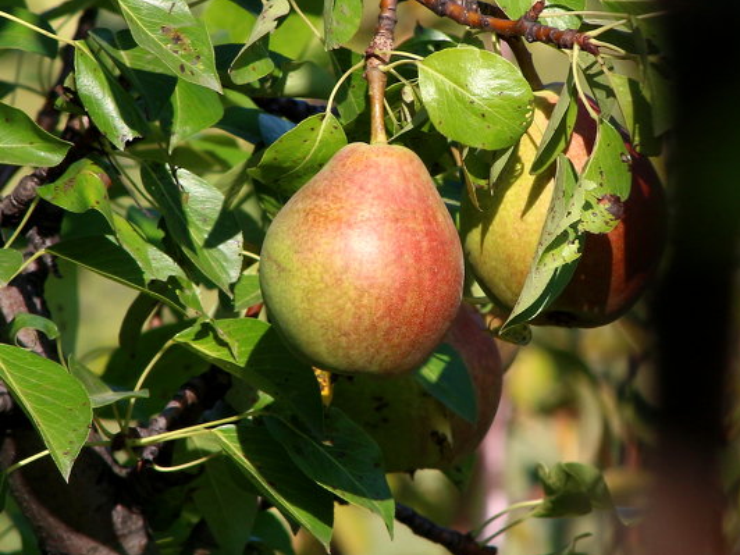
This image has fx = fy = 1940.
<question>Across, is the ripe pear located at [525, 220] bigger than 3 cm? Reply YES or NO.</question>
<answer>YES</answer>
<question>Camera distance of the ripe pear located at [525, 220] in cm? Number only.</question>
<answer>66.3</answer>
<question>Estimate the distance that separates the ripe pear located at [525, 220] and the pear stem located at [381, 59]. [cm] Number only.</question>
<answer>7.7</answer>
